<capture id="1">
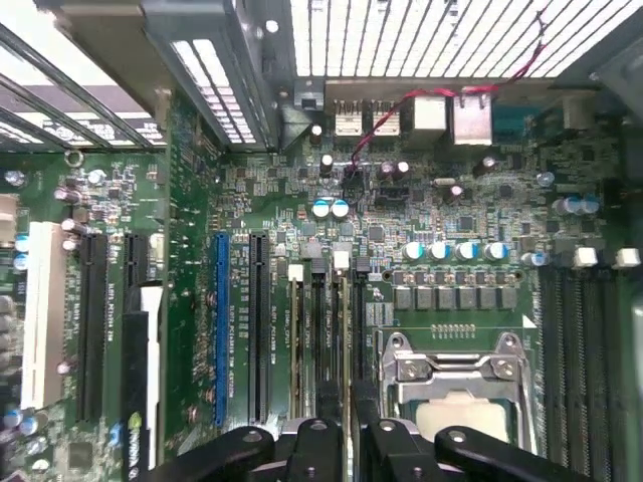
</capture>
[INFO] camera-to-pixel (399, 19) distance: 130 millimetres
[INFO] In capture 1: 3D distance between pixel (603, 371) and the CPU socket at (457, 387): 74 millimetres
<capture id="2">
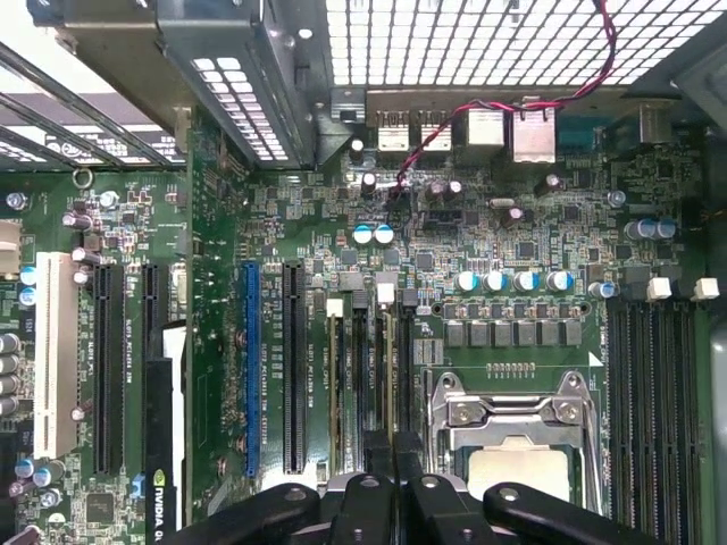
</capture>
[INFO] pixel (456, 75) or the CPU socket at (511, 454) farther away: the CPU socket at (511, 454)
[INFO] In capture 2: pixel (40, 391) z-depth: 184 millimetres
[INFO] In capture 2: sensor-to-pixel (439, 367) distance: 199 millimetres
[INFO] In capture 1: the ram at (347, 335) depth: 194 millimetres
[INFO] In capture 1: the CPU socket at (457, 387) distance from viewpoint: 189 millimetres
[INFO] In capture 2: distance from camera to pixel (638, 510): 196 millimetres
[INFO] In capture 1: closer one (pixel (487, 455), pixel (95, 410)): pixel (487, 455)
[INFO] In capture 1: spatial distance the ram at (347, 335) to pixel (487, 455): 103 millimetres
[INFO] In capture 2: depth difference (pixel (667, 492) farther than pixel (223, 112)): 58 millimetres
